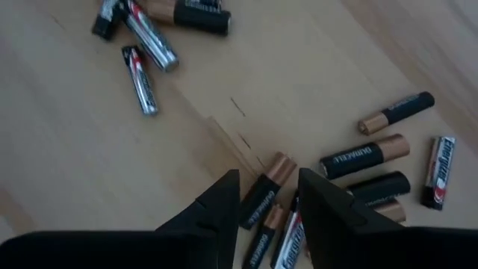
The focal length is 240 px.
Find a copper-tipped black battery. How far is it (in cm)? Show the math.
Position in the image: (256, 204)
Edge pixels: (241, 226), (287, 157)
Apparent span = √((287 − 241)² + (226 − 157)²) = 83 px
Real span ≈ 4.9 cm
Depth = focal length × real span ÷ apparent span = 240 × 4.9 ÷ 83 = 14.2 cm
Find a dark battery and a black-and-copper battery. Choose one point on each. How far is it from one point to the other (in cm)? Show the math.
Dark battery: pixel (131, 55), depth ≈ 14.6 cm
Black-and-copper battery: pixel (374, 153), depth ≈ 13.9 cm
Gap in the image plane ≈ 15.4 cm
Depth gap = 14.6 − 13.9 = 0.7 cm
Straight-line distance = √(gap in the image plane² + depth gap²) = √(15.4² + 0.7²) = 15.4 cm
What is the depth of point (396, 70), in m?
0.150
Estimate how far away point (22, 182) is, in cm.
15.5
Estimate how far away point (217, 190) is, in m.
0.081
